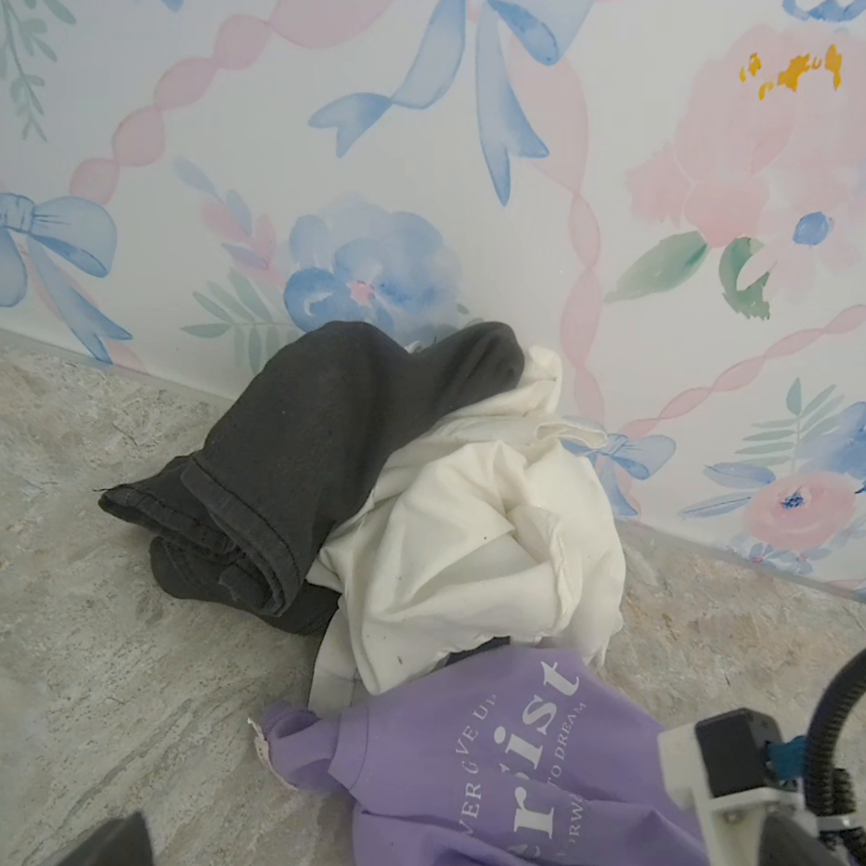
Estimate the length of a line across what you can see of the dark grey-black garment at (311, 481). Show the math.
Physical size ≈ 28.8 cm
Edges: (172, 594), (505, 325)
Size in pixels = √((505 - 172)² + (594 - 325)²) = 428 px
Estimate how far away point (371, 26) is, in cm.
41.4
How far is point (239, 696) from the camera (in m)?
0.43
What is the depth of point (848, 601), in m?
0.82
